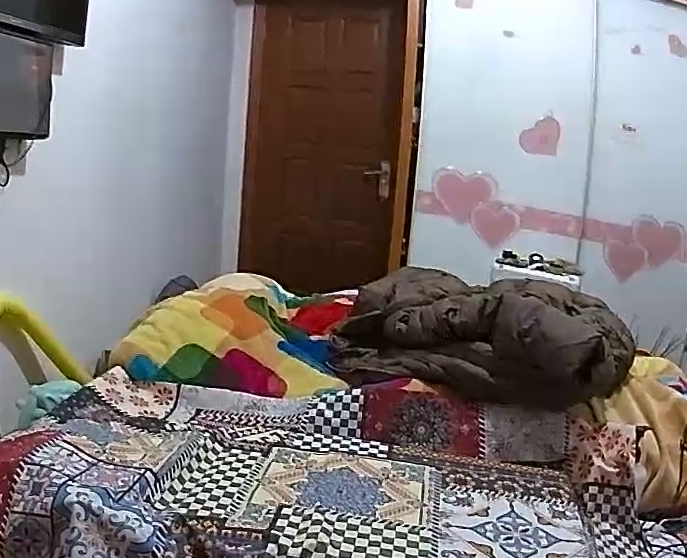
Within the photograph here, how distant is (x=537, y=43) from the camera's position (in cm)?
254.4

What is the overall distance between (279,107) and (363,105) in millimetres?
467

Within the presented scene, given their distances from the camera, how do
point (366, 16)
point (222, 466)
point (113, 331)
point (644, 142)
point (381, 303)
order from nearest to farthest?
1. point (222, 466)
2. point (381, 303)
3. point (113, 331)
4. point (644, 142)
5. point (366, 16)

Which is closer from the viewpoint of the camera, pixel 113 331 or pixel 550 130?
pixel 113 331

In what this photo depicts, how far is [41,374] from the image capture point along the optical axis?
5.837 feet

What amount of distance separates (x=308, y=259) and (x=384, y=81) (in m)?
1.084

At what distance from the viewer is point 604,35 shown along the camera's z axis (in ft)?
8.201

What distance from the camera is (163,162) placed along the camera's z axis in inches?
101.85

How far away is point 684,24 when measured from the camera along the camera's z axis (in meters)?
2.435

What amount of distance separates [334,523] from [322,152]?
9.308 ft

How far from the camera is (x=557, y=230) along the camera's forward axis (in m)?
2.651

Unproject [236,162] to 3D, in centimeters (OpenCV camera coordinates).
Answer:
(-58.7, -67.1, 341.7)

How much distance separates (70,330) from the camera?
76.52 inches

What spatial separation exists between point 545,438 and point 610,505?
6.54 inches

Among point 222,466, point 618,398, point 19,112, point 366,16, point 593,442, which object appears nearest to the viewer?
point 222,466

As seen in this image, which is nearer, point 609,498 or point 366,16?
point 609,498

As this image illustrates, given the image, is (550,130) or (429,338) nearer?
(429,338)

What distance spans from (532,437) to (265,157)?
270.2 centimetres

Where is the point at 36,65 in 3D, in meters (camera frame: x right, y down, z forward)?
(-0.813, -0.631, 1.487)

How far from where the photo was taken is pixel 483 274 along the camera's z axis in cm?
271.3

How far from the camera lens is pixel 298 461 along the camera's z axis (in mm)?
857

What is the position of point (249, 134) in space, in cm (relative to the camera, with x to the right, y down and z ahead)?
(-50.8, -82.8, 339.8)

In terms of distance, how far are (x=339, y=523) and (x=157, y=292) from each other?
2142 millimetres
